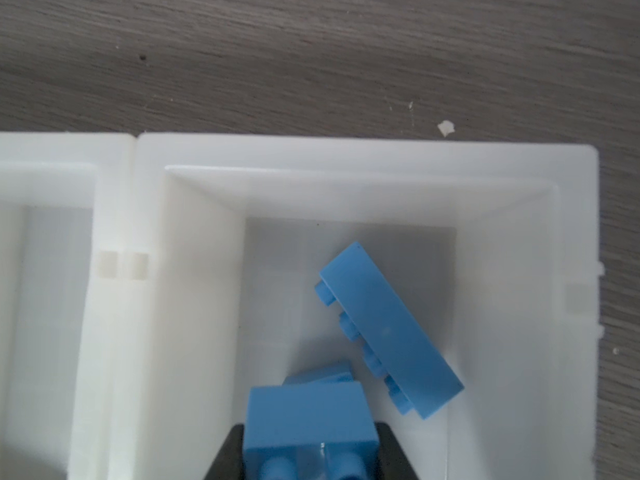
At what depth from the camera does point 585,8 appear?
6.74 inches

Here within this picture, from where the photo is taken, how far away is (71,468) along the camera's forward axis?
3.54 inches

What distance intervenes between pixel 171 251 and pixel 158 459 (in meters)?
0.05

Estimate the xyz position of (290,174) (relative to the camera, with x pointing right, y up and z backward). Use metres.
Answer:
(-0.008, 0.016, -0.093)

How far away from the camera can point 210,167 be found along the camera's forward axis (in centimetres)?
9.4

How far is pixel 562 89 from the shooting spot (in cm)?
16.8

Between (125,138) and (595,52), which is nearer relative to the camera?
(125,138)

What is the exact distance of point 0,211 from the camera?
0.17 meters

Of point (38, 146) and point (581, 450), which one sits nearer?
point (581, 450)

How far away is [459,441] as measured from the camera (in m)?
0.14

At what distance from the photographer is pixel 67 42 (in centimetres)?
19.3

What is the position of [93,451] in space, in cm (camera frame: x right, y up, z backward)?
(-5.9, -5.1, -8.9)

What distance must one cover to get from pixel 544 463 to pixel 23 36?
0.29 meters

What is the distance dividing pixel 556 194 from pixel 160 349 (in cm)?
10.9

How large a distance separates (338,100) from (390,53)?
34 mm

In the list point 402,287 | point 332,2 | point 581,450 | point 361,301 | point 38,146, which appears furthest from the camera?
point 332,2

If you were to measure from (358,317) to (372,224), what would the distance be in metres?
0.05

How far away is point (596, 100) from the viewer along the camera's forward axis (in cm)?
16.6

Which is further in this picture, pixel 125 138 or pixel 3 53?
pixel 3 53

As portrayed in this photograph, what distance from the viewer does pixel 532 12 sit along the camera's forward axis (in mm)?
173

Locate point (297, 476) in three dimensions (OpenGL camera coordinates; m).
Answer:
(-0.005, -0.047, -0.074)

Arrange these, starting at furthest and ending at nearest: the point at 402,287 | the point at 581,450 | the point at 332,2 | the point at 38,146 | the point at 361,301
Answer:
the point at 332,2 > the point at 402,287 > the point at 361,301 > the point at 38,146 > the point at 581,450

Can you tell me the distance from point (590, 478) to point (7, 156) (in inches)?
6.67
